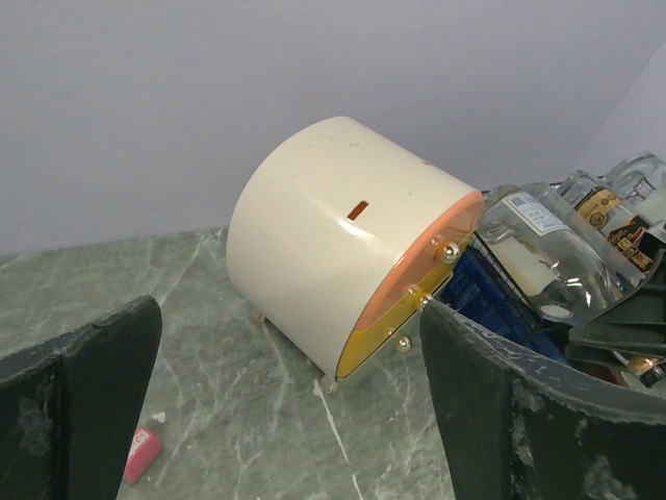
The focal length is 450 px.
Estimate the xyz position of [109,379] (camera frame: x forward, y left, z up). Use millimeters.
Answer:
(107, 55, -32)

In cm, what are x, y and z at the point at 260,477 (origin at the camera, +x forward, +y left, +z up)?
(45.0, 7.4, -23.1)

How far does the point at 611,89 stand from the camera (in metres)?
0.788

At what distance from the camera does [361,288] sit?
37.2cm

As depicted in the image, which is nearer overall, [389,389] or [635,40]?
[389,389]

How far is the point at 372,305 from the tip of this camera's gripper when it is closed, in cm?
23.0

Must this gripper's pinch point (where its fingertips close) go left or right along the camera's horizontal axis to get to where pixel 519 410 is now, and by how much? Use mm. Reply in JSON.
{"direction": "right", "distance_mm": 48}

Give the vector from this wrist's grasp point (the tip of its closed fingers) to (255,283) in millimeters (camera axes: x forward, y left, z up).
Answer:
(307, 65, -16)

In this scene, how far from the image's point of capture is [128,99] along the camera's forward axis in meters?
0.493

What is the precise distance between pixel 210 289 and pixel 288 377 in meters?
0.161

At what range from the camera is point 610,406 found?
65 millimetres

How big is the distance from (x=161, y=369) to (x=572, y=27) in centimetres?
72.4

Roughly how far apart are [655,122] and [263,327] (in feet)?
2.399

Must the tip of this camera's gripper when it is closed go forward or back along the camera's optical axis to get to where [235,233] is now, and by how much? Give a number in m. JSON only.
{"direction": "forward", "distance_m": 0.294}

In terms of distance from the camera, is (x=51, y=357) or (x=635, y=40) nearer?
(x=51, y=357)

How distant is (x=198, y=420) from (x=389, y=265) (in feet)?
0.914

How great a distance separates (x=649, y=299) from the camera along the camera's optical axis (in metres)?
0.426

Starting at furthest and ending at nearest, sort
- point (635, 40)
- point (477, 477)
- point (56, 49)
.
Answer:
1. point (635, 40)
2. point (56, 49)
3. point (477, 477)

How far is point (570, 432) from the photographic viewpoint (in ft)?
0.216

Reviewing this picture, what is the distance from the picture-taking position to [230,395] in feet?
1.644

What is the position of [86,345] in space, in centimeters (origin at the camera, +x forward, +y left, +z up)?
(9.6, 5.5, -2.1)

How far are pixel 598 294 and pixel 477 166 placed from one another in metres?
0.373

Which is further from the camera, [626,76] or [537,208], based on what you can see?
[626,76]

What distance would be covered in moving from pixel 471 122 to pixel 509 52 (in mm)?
112

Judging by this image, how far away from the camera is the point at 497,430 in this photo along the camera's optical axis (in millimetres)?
90

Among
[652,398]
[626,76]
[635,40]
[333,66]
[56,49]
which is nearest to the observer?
[652,398]

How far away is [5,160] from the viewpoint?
19.15 inches
